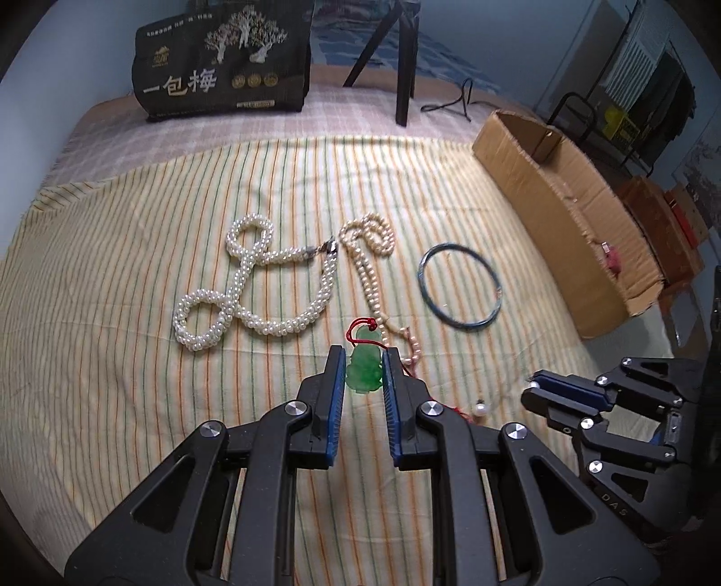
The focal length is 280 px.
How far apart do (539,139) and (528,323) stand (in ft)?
0.926

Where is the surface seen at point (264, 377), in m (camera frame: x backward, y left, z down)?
(-0.146, 0.056, 0.053)

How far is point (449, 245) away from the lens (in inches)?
8.34

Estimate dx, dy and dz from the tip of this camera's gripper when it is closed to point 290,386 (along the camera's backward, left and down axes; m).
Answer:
(-0.016, 0.040, 0.023)

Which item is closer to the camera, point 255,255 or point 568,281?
point 255,255

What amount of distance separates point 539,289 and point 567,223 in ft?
0.211

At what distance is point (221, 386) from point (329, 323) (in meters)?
0.076

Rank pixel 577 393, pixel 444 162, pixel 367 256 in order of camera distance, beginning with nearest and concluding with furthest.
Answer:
pixel 577 393 → pixel 367 256 → pixel 444 162

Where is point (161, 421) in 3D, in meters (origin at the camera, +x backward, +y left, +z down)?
(-0.118, 0.119, 0.082)

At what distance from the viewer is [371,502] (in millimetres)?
121

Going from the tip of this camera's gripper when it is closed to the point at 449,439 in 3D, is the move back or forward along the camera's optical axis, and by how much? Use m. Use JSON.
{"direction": "back", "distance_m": 0.066}

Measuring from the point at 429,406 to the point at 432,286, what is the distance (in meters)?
0.123

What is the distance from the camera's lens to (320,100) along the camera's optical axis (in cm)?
30.8

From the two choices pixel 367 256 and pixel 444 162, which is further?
pixel 444 162

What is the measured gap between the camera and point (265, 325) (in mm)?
155

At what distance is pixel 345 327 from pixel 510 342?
0.123 m

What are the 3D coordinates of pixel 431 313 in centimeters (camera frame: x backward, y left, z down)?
(-18.3, -4.7, 1.9)

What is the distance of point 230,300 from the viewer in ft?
0.494

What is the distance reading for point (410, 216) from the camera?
0.223 metres

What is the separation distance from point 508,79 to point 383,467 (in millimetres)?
2182

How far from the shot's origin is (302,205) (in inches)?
8.17

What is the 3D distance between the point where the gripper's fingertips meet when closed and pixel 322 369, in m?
0.036

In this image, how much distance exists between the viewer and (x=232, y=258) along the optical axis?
0.581 feet

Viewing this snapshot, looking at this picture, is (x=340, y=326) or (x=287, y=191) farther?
(x=287, y=191)

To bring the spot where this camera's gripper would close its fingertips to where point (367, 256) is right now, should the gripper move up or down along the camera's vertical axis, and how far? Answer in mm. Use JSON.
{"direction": "up", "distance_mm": 54}

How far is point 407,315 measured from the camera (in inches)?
7.04

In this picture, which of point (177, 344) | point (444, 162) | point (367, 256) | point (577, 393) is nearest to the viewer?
point (577, 393)
